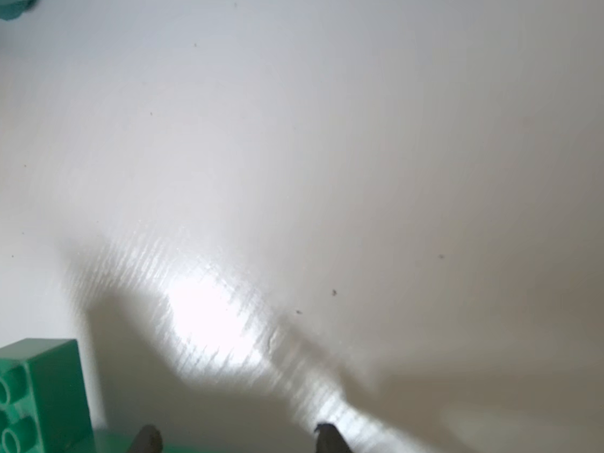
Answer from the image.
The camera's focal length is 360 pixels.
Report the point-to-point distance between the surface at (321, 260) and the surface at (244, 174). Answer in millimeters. My estimate is 33 mm.
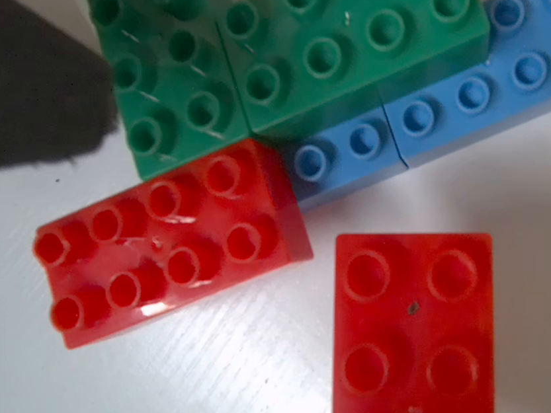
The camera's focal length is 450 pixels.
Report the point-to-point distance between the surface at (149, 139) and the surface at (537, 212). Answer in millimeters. My estimate is 114 mm.
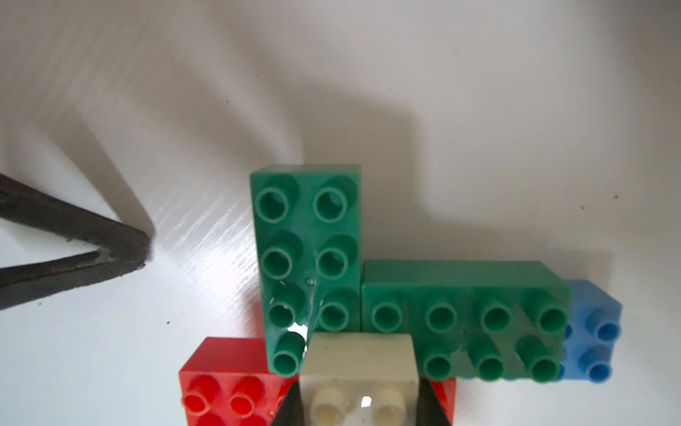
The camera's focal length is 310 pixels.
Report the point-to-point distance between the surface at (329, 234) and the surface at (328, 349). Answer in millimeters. My estimate is 31 mm.
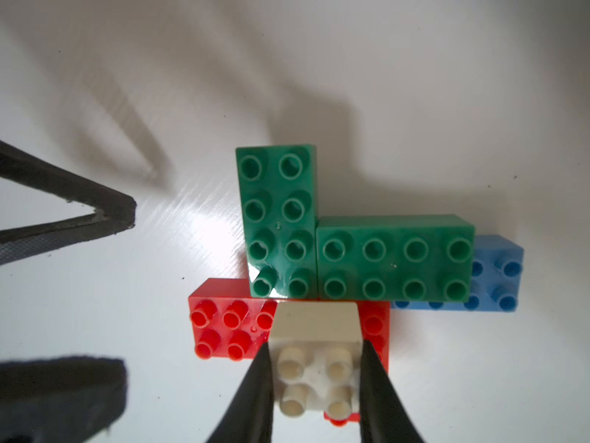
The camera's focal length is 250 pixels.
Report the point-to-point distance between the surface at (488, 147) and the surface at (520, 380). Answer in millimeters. My estimate is 138 mm.
